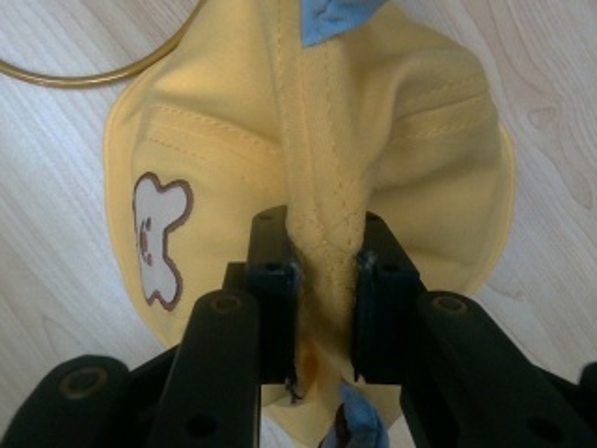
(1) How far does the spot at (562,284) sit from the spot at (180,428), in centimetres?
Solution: Roughly 25 centimetres.
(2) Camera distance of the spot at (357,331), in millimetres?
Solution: That's 85 millimetres.
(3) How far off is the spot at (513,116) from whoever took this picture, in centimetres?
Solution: The spot at (513,116) sits about 22 centimetres away.
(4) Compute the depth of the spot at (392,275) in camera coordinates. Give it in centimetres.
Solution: 8 centimetres or so.
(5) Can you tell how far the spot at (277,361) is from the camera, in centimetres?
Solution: 8 centimetres or so.
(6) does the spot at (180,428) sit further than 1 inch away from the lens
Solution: Yes
